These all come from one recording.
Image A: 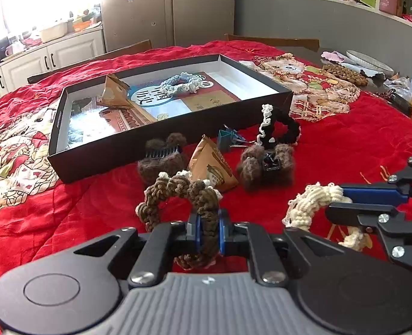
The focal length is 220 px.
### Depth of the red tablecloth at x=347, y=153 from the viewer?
24.7cm

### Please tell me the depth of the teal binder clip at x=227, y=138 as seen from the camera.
24.3cm

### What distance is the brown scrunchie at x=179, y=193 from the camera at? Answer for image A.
14.9cm

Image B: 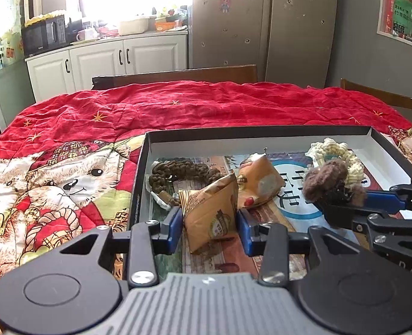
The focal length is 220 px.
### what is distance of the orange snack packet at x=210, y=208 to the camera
13.8cm

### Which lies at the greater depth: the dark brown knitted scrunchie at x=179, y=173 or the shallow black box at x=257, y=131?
the shallow black box

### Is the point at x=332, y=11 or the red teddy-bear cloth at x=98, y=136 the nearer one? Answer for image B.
the red teddy-bear cloth at x=98, y=136

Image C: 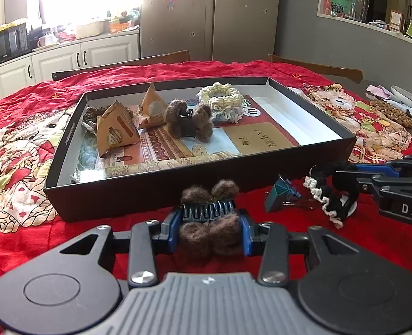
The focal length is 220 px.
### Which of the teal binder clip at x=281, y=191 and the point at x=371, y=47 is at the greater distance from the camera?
the point at x=371, y=47

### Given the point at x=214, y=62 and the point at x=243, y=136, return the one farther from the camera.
the point at x=214, y=62

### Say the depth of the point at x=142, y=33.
112.2cm

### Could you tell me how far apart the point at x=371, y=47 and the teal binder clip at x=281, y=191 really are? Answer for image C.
108.4cm

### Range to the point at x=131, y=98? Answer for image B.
40.0cm

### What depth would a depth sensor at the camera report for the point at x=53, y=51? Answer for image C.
123.5cm

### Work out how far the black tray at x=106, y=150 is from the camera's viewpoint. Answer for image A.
21.5cm

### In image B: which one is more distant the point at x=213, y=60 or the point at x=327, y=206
the point at x=213, y=60

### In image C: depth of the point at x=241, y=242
12.5cm

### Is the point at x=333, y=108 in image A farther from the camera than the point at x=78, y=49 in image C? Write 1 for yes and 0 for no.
0

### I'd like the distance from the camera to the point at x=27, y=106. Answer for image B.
144.2cm

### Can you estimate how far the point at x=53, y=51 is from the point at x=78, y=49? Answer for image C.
22.2cm

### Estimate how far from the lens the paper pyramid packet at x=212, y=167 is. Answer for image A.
19.1cm

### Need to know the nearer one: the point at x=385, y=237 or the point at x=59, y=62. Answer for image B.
the point at x=385, y=237

